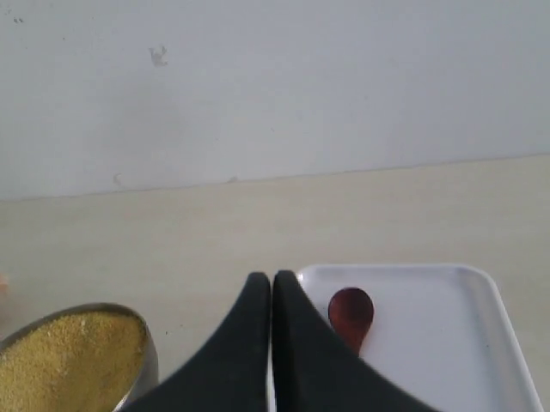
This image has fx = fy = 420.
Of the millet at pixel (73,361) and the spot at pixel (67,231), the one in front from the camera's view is the millet at pixel (73,361).
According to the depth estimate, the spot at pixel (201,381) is 2.6 inches from the camera.
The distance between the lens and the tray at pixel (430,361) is 13.7 inches.
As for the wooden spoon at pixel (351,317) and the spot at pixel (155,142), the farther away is the spot at pixel (155,142).
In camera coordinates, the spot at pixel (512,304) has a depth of 15.4 inches.
